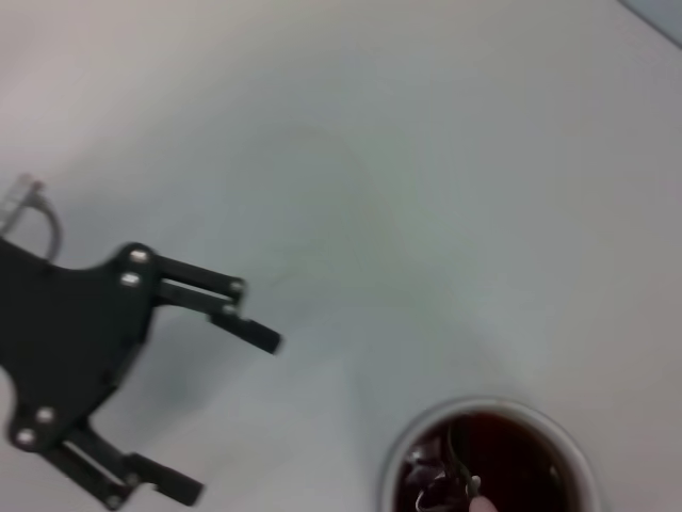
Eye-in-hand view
Find which of pixel (535, 200) and pixel (131, 46) lies farther from the camera.
Answer: Pixel (131, 46)
What depth would a depth sensor at the camera report for pixel (218, 431)?
Answer: 0.348 m
What's the range from the camera to pixel (389, 211)?
Answer: 0.380 m
please estimate depth for pixel (100, 238)
Answer: 0.399 m
Work out how far pixel (639, 80) is from the camera's viewpoint.
Answer: 0.388 m
What's the z-distance of pixel (171, 326) from the camera?
Answer: 0.372 m
